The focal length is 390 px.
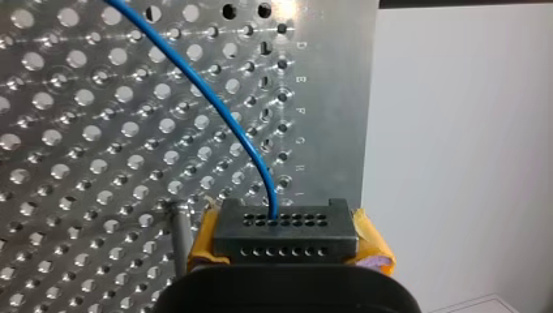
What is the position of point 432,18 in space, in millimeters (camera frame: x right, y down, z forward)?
(378, -365, 968)

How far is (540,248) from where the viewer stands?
147.0 centimetres

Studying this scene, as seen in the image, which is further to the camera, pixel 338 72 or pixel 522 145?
pixel 522 145

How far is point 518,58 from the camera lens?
1114 mm

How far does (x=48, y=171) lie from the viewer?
8.65 inches

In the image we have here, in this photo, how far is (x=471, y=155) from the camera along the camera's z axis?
3.922 feet

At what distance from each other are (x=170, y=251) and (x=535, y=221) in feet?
4.958

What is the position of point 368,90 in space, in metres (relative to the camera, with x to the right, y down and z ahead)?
(0.060, -0.051, 0.260)

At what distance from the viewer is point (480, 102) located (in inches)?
44.47

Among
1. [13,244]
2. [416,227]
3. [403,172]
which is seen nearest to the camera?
[13,244]

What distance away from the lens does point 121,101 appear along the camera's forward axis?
21.7 centimetres

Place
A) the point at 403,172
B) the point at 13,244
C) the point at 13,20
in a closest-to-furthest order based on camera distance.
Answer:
1. the point at 13,20
2. the point at 13,244
3. the point at 403,172

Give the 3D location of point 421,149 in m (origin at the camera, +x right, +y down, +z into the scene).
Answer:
(0.409, -0.052, 1.120)

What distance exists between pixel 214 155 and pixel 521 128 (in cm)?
126.6

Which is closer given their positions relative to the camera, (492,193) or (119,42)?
(119,42)

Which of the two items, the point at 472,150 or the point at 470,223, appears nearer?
the point at 472,150

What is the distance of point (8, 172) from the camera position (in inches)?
8.41

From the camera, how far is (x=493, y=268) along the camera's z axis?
143.3 centimetres

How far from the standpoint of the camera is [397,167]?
1121 mm

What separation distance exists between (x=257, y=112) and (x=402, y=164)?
37.55 inches

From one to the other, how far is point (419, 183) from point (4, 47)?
1.125 metres

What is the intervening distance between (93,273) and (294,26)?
0.197m

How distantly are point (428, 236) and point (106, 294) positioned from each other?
3.883 feet
